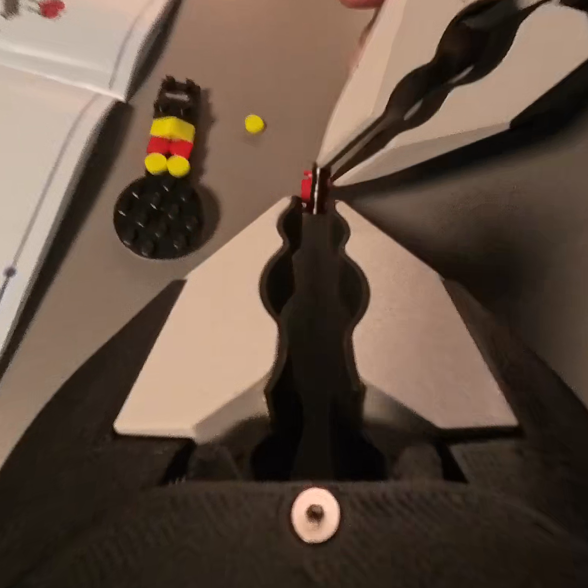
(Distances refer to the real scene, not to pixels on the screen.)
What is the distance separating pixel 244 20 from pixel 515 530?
0.739 feet

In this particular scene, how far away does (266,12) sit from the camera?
19.4 centimetres

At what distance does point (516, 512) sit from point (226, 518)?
0.04 metres

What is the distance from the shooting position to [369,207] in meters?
0.17

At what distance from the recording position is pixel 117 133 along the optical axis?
0.533ft

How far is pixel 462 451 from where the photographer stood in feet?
0.21

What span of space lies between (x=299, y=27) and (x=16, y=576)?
22.8cm

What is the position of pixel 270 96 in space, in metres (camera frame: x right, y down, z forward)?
(-0.010, -0.096, 0.180)

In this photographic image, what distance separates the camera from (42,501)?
0.203 feet

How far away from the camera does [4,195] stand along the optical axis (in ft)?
0.46

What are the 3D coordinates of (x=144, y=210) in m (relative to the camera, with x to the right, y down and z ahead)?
(-0.054, -0.033, 0.148)

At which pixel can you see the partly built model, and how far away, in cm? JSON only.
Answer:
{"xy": [173, 134], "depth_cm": 15.4}

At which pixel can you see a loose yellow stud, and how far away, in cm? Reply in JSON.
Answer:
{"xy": [254, 123], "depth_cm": 17.0}

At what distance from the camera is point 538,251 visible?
184 millimetres

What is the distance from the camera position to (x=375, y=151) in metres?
0.13

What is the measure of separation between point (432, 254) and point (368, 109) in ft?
0.25
